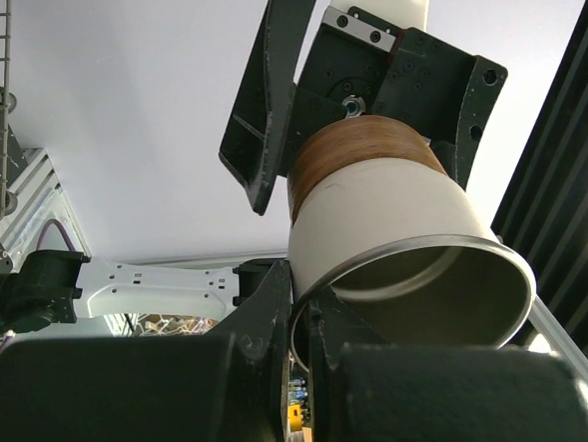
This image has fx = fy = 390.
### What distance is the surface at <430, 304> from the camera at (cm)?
16.4 cm

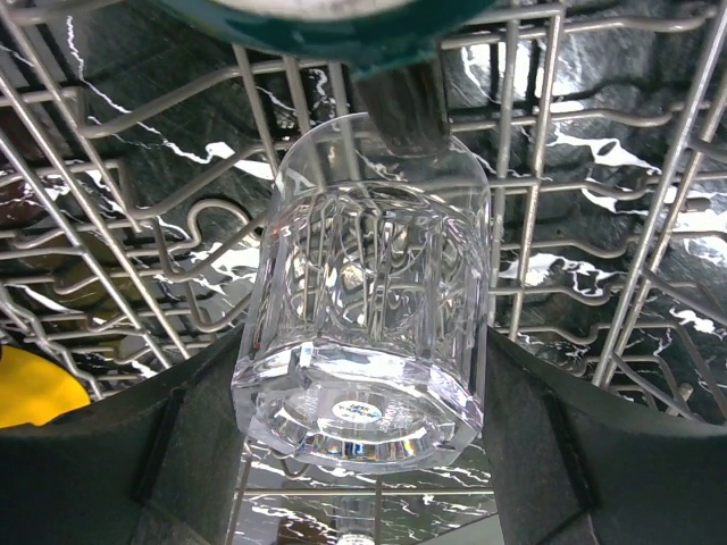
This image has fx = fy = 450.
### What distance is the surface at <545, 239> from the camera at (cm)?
20.2 cm

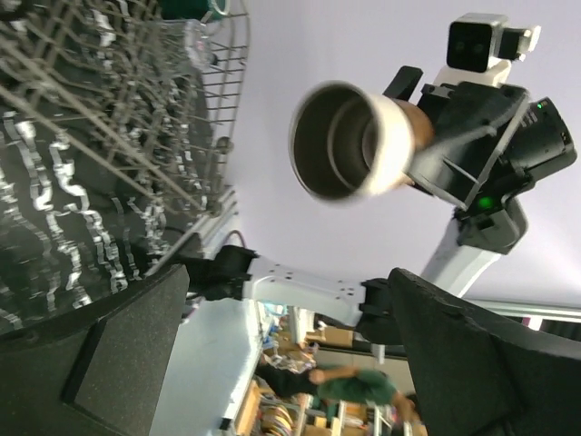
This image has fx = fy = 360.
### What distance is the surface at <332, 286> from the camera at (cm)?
58.1 cm

